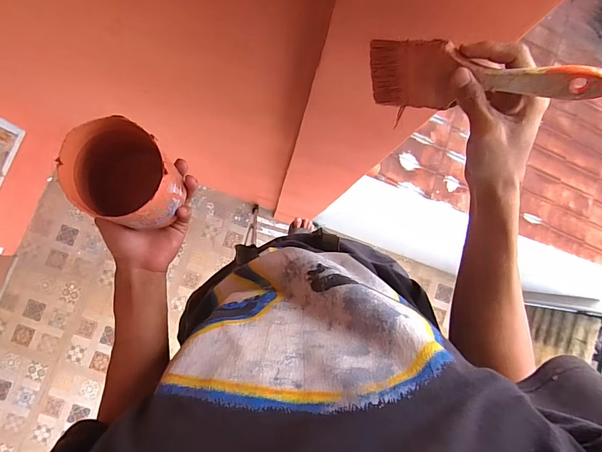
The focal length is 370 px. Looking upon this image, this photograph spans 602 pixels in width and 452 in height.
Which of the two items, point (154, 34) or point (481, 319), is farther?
point (154, 34)

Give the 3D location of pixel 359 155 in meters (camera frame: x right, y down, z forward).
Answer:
(0.140, -0.168, 0.893)

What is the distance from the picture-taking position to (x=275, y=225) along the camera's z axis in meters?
2.10

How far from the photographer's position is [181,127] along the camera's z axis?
2.22m

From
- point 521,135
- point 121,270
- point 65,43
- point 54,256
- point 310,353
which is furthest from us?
point 54,256

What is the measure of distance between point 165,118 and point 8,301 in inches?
56.87

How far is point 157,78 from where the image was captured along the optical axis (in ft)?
6.58

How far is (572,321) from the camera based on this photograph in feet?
5.81

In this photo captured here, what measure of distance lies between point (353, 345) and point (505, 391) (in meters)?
0.10

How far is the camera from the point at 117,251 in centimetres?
42.5

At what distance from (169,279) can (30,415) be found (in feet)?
3.52

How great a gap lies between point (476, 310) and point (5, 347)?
2669mm

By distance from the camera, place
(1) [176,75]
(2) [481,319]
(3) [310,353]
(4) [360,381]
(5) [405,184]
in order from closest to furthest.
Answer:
(4) [360,381] < (3) [310,353] < (2) [481,319] < (1) [176,75] < (5) [405,184]

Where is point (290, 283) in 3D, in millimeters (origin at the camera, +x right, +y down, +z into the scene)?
(-10, 56, 361)

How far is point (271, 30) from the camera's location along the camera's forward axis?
1828 mm

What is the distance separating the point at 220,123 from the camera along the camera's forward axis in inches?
85.69

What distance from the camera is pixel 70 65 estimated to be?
184.7cm

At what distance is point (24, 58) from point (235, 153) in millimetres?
1096

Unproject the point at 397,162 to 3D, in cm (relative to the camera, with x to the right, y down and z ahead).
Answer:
(71.0, -46.7, 276.0)

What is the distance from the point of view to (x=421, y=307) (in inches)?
17.16

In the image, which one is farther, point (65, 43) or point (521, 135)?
point (65, 43)

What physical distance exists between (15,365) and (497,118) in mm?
2744

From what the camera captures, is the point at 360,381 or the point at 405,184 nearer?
the point at 360,381
